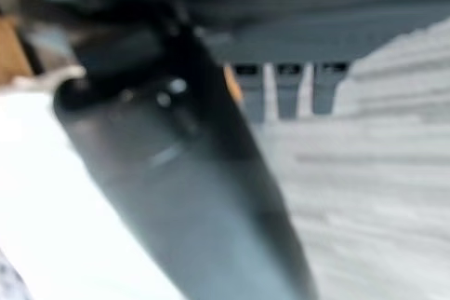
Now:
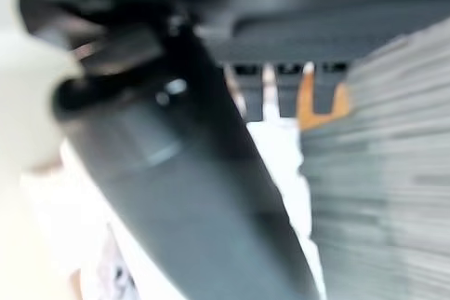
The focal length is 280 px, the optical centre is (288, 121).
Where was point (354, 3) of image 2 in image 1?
on the gripper
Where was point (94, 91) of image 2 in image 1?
on the gripper
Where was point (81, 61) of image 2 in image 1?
on the gripper
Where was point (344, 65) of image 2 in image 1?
on the gripper
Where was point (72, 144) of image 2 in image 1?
on the gripper
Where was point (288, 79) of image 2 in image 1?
on the gripper
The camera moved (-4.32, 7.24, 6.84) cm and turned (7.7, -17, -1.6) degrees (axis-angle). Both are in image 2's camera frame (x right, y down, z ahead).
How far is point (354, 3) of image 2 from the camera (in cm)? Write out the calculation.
In image 1: it moves with the camera, so can't triangulate
Depth by eye ≈ 5.2 cm
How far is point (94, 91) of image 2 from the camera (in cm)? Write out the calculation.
In image 1: it moves with the camera, so can't triangulate
Depth by eye ≈ 5.9 cm
